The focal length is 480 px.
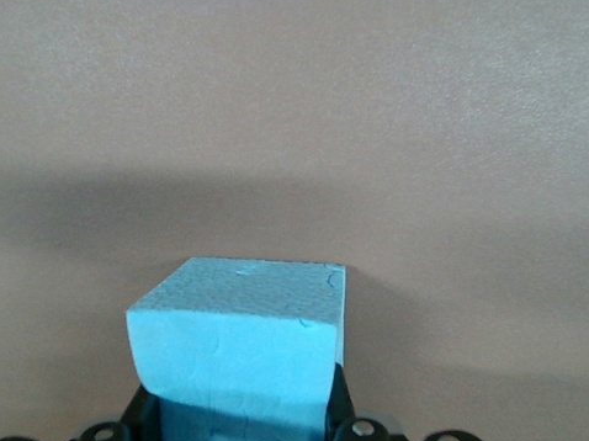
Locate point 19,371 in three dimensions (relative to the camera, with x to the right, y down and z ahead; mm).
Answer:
(-117, 64, 199)

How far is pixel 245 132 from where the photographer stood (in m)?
0.178

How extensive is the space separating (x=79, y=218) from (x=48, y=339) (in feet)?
0.176

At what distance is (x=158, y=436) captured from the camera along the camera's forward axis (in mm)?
134

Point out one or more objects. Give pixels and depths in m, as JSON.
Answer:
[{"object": "blue block", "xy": [238, 357], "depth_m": 0.123}]

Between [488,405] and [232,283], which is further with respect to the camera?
[488,405]

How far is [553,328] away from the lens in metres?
0.177

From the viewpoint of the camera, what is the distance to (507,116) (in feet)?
0.553

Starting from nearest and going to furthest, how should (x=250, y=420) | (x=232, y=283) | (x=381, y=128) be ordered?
(x=250, y=420), (x=232, y=283), (x=381, y=128)

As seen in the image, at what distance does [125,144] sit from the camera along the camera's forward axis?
18.2cm

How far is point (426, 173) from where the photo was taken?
174mm

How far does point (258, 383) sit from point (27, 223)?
12.5 cm

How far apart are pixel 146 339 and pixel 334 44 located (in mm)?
118

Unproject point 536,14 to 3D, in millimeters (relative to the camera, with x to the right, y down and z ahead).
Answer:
(83, -70, 163)

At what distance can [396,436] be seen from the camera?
122mm

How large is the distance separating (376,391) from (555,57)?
13.7cm

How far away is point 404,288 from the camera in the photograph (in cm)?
18.0

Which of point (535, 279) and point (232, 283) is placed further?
point (535, 279)
